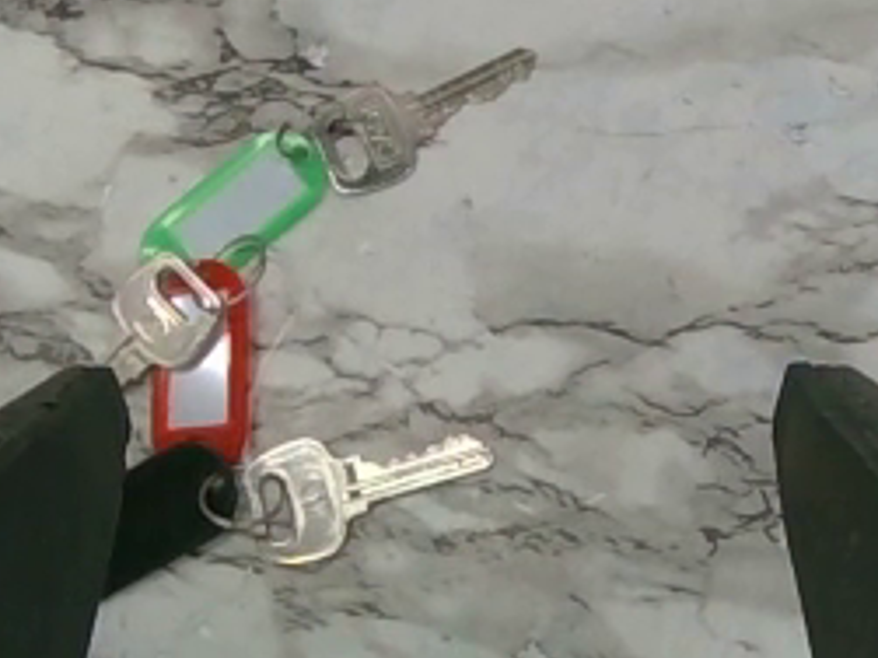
To tow the red-tagged key at 204,407 toward the nearer side edge of the picture, do you pull it right? no
Mirror this picture across its vertical midline: is the green-tagged key at 267,183 now left or right of centre? right
Which is nearer to bumping into the bottom border of the picture: the red-tagged key at 204,407 or the green-tagged key at 267,183? the red-tagged key
